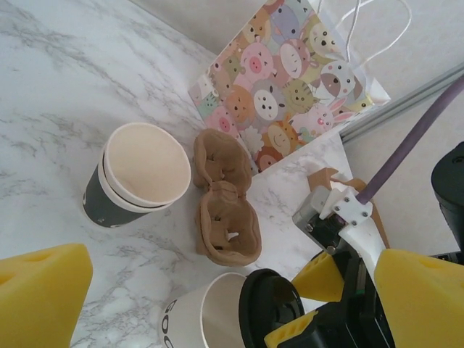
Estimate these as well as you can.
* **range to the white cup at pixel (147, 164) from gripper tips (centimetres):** 25
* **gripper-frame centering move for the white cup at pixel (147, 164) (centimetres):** left 10, then down 8
